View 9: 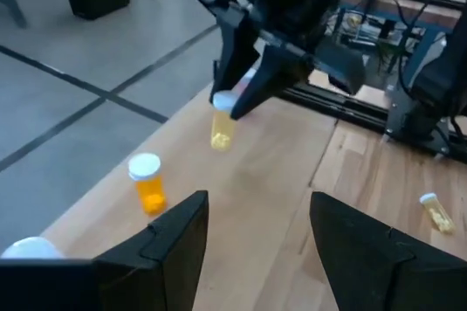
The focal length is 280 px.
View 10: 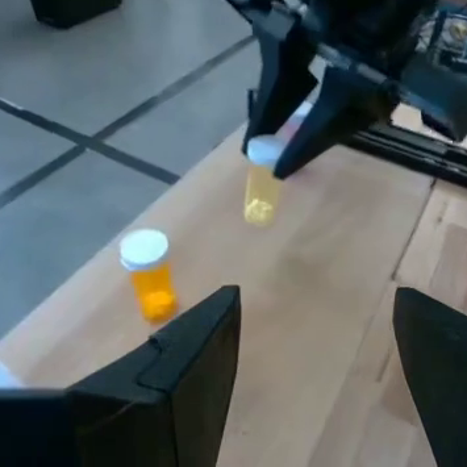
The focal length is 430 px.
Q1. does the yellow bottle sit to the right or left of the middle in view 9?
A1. Left

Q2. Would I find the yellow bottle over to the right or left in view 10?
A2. Left

